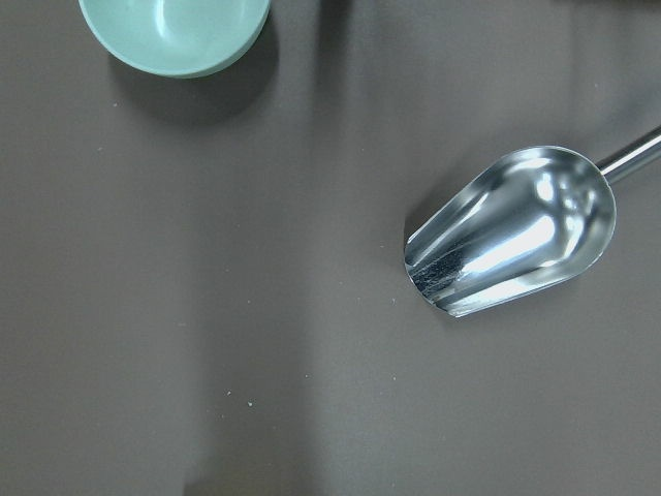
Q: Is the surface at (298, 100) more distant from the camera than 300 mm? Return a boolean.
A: true
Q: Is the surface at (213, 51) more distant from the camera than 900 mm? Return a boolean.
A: false
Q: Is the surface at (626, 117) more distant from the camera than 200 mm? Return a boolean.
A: true
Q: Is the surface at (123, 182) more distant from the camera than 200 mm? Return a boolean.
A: true
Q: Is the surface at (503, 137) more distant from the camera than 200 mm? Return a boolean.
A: true
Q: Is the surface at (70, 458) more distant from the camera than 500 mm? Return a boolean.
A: false
